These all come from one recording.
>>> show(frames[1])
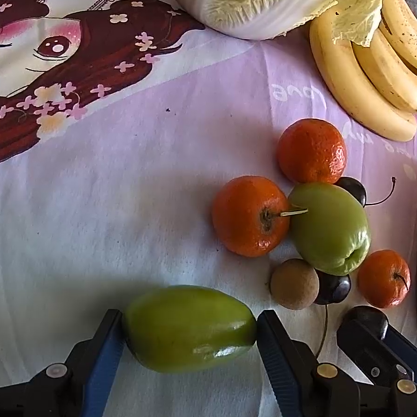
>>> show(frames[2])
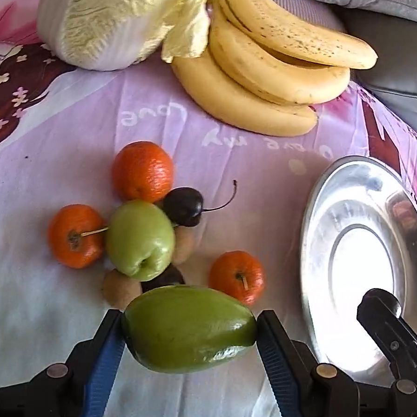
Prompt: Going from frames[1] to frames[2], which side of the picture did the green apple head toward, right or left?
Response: left

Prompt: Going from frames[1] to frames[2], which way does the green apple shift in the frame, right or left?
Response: left

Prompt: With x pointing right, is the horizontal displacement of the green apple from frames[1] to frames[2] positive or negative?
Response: negative

